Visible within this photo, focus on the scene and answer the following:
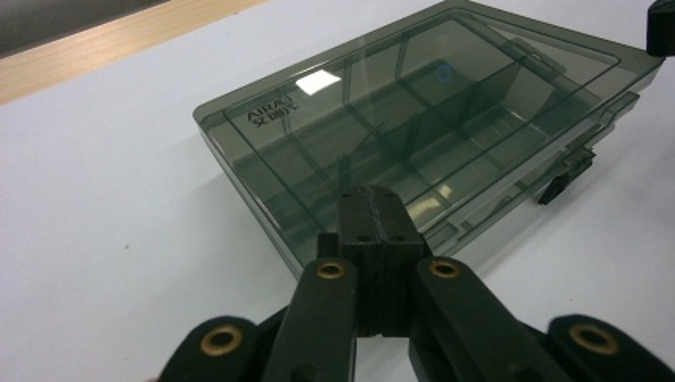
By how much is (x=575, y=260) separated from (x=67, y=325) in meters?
0.35

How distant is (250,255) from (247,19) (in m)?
0.30

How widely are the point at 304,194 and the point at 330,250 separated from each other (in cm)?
13.8

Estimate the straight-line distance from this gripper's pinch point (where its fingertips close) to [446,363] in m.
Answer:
0.06

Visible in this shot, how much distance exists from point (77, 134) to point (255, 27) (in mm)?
228

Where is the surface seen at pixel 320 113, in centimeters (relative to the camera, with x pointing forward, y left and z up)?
(26.5, 1.3, 5.9)

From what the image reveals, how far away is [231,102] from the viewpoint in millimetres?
237

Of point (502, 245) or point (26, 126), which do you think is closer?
point (502, 245)

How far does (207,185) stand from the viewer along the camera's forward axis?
28.0 cm

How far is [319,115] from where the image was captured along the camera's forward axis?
26.4 cm

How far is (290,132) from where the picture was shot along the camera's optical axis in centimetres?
25.7

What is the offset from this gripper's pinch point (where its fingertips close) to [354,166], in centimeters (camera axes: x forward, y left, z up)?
(12.4, -0.2, 2.4)

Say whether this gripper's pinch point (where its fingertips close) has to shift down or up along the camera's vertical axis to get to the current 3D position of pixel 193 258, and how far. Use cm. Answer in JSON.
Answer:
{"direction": "down", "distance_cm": 4.1}

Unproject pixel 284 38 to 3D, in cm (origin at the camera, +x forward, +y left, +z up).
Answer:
(36.3, 5.6, 16.0)

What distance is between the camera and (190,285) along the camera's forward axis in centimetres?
23.3

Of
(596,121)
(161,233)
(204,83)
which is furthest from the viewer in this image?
(204,83)

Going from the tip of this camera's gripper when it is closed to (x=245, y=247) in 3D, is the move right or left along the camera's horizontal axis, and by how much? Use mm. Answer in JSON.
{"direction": "left", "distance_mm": 72}

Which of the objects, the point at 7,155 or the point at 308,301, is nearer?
the point at 308,301

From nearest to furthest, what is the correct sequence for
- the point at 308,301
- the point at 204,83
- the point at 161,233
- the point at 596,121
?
the point at 308,301, the point at 596,121, the point at 161,233, the point at 204,83

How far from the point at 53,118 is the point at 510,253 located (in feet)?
1.62

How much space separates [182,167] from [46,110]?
9.90 inches

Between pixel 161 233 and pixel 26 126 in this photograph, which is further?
pixel 26 126

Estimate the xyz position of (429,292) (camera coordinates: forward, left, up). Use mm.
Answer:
(64, -17, -19)

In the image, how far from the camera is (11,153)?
1.239ft

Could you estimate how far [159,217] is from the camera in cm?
27.7

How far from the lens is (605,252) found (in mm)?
216

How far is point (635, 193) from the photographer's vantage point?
0.23 metres
